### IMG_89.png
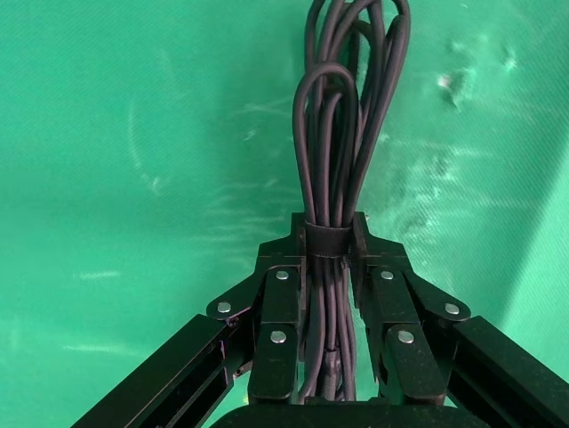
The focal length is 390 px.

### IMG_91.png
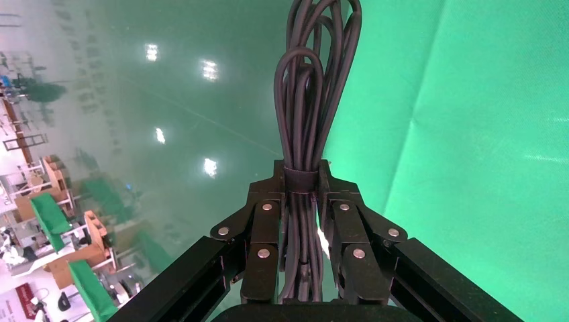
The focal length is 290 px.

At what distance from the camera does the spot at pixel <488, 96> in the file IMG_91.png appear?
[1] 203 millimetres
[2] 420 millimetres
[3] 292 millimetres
3

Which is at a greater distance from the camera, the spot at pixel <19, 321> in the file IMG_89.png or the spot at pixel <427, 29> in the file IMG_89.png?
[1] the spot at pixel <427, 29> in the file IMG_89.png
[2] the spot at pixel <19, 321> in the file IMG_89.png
2

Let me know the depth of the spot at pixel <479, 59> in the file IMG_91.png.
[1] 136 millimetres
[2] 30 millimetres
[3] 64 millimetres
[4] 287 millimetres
4

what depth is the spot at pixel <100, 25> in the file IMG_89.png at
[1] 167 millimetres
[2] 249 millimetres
1

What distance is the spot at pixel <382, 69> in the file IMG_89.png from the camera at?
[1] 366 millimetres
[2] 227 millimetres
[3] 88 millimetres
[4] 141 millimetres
4

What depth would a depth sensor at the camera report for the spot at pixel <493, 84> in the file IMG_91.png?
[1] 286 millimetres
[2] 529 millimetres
1

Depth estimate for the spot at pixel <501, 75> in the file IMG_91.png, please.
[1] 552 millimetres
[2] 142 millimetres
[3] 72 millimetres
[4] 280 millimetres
4

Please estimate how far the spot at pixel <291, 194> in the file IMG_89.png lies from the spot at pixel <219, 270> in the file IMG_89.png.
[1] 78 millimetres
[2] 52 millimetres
2

